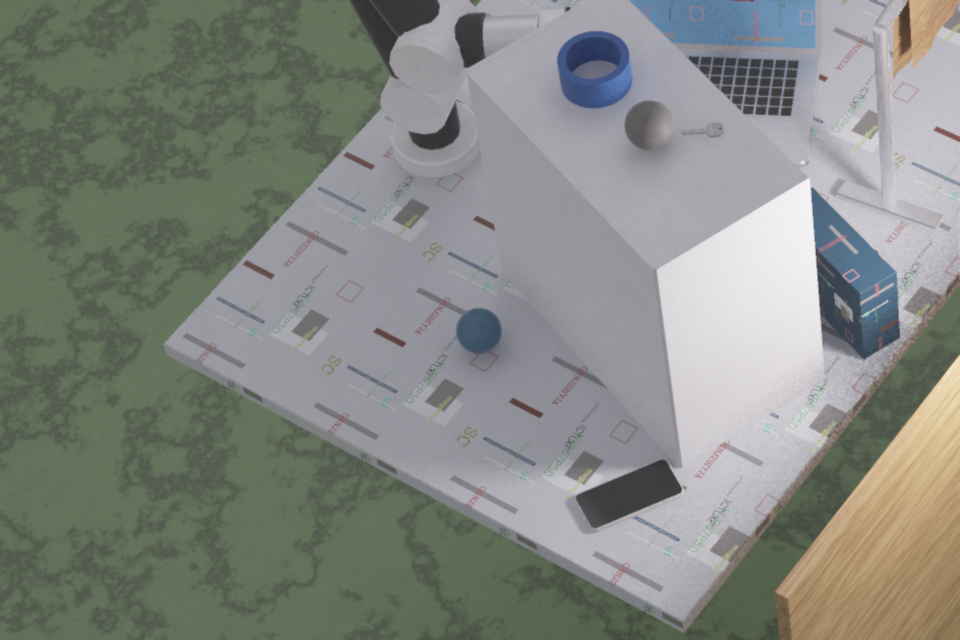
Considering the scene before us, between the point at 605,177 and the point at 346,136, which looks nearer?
the point at 605,177

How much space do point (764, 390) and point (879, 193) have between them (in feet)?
1.40

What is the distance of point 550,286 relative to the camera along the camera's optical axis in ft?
17.12

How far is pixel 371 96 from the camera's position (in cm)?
659.3

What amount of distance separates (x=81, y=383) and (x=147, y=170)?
1.568 ft

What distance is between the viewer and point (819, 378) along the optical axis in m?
5.19

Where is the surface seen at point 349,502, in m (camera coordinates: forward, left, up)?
(6.040, 0.215, -0.300)

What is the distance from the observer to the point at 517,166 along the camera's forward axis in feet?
16.61

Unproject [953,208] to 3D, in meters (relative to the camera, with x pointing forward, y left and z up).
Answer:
(5.362, -0.692, 0.163)

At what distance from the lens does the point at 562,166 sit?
4919 mm

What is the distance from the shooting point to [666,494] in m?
5.10

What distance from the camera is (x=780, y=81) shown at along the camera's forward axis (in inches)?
218.04

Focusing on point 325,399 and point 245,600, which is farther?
point 245,600

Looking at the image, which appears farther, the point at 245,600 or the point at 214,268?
the point at 214,268

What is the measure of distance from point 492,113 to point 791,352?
53.4 cm

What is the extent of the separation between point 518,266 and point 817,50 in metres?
0.62

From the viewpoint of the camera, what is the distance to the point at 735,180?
486.7 centimetres
